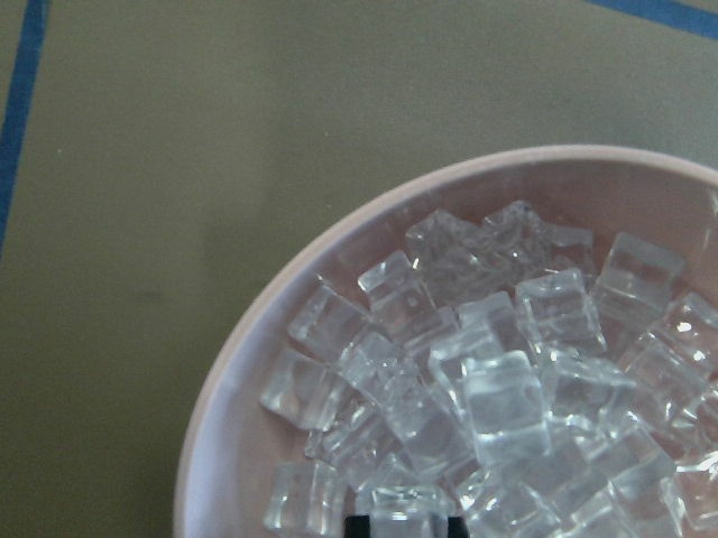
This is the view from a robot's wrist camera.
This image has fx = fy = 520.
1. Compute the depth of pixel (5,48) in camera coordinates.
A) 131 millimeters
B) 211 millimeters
B
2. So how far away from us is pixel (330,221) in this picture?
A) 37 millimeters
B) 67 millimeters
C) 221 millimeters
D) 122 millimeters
C
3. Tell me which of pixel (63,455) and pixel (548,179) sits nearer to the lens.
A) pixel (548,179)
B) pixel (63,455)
A
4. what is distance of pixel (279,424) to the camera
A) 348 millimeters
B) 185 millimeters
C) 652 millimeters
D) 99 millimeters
B
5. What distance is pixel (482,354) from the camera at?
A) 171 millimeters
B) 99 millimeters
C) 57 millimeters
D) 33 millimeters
A
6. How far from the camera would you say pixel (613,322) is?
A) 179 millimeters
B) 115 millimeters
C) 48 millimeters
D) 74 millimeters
A
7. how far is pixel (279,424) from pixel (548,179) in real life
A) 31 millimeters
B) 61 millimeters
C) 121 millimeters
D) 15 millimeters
C
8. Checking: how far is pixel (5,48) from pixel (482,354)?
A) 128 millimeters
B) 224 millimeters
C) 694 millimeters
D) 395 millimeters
B
